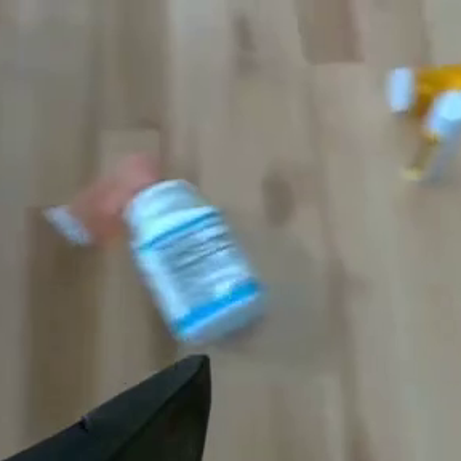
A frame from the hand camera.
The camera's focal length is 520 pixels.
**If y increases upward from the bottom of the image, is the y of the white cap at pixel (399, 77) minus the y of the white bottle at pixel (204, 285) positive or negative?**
positive

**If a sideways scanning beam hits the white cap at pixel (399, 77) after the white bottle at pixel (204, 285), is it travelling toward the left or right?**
right

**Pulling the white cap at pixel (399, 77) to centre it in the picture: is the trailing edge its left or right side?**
right

